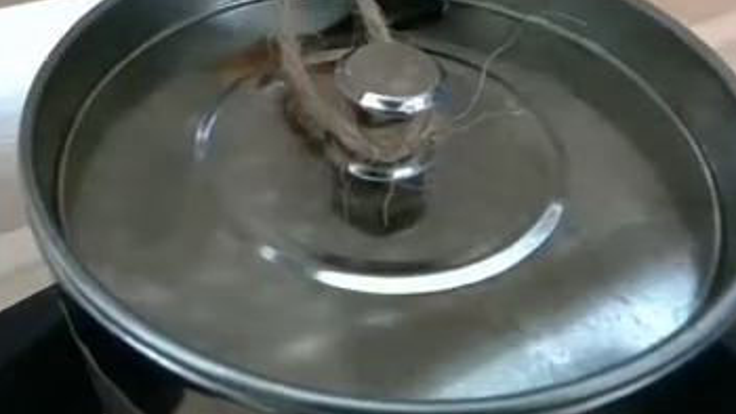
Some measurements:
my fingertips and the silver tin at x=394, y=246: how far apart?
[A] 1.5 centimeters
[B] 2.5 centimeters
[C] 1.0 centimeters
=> [B]
